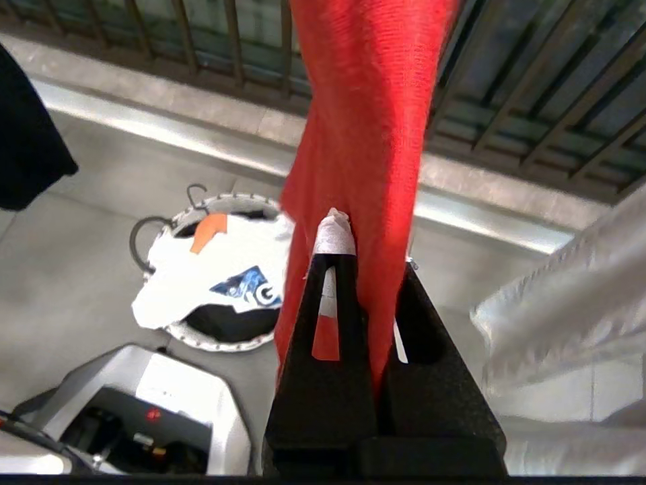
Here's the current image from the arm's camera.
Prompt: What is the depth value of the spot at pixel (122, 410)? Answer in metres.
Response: 0.888 metres

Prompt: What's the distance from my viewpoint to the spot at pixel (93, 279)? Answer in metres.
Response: 1.176 metres

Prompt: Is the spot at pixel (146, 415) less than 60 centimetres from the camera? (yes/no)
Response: No

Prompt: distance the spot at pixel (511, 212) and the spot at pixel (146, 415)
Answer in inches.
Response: 37.8 inches

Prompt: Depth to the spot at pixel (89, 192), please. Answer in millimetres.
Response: 1255 millimetres

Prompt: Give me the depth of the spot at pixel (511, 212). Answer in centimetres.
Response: 108.9 centimetres

